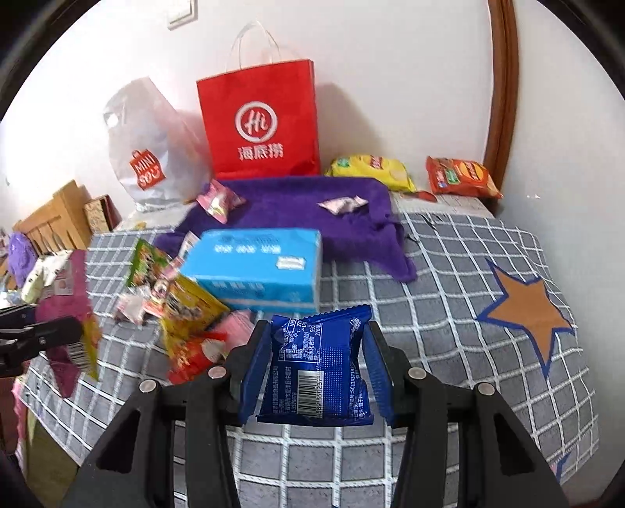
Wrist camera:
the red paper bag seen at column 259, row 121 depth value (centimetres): 39.4
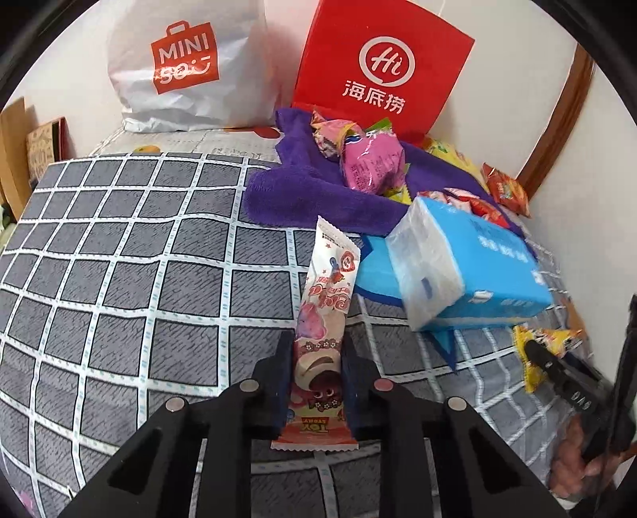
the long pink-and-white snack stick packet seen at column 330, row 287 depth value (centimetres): 12.3
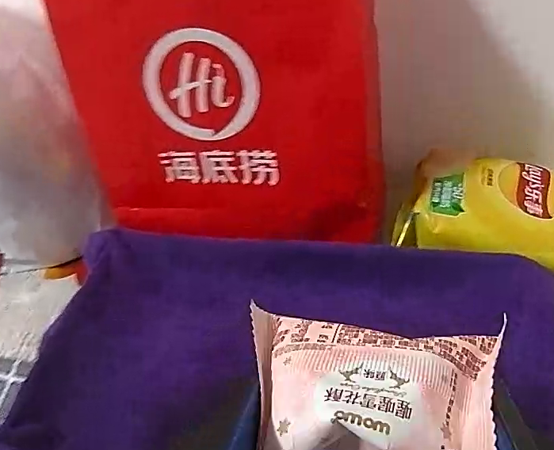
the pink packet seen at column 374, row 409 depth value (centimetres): 9.3
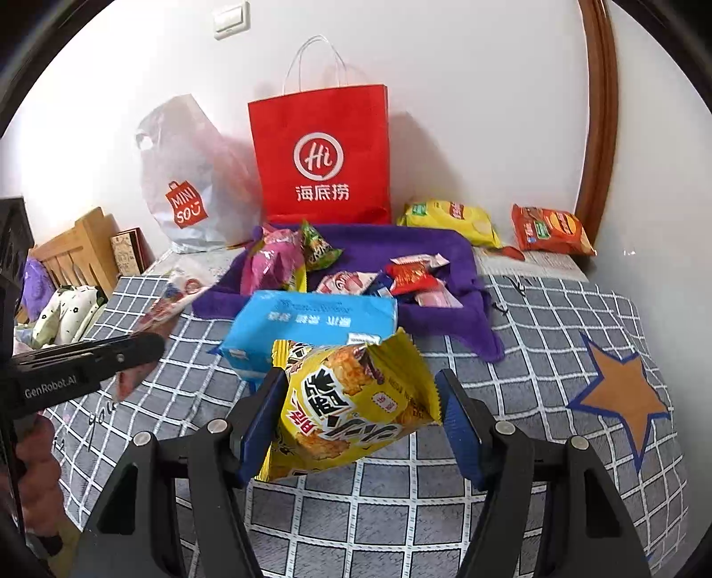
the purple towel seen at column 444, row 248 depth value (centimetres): 41.1
